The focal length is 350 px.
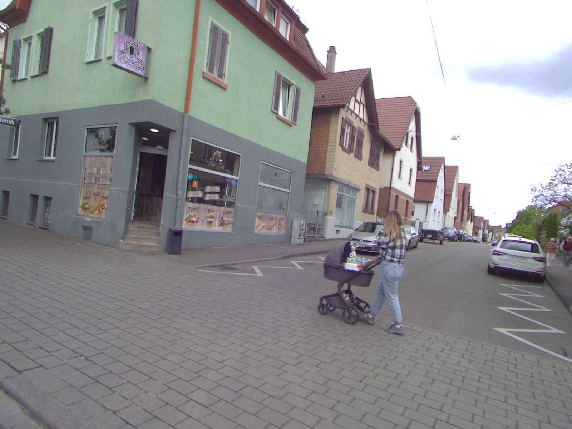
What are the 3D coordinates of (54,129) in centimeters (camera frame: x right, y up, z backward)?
(-819, 287, -1275)

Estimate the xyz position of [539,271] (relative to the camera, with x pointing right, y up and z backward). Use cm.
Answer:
(872, -190, -1189)

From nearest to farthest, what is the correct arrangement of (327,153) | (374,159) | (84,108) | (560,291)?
(560,291) < (84,108) < (327,153) < (374,159)

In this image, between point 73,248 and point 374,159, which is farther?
point 374,159

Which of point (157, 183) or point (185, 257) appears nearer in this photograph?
point (185, 257)

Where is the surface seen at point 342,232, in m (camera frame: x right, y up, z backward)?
(3.36, -1.06, -20.91)

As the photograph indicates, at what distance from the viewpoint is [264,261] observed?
11.2m

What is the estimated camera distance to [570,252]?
19251 mm

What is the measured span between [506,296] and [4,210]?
18.0 meters

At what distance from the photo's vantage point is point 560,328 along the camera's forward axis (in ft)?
21.6

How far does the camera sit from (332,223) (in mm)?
19630

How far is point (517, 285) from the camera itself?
11257mm

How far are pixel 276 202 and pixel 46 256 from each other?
8714 millimetres

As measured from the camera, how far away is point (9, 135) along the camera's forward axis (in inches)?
568

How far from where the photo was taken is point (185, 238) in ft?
35.5

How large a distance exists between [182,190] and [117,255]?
103 inches

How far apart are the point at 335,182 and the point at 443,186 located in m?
36.1

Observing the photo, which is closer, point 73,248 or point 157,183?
point 73,248

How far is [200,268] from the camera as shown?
8.86 meters

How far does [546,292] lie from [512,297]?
104 inches

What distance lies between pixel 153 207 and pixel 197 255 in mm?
5012

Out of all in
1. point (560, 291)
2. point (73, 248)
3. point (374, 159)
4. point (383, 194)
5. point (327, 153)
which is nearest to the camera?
point (73, 248)

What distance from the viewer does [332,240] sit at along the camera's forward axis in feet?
64.9
